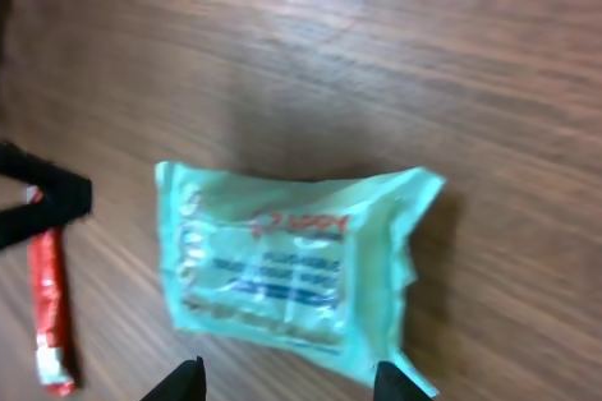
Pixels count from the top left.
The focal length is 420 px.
> Given that the teal packet won't move, must the red wrapper go left or right to reach it?
right
> do the fingertips overshoot the teal packet when the gripper goes 6 inches forward?
yes
> When the teal packet is moved over to the red wrapper, does it end up farther from the camera or closer to it?
farther
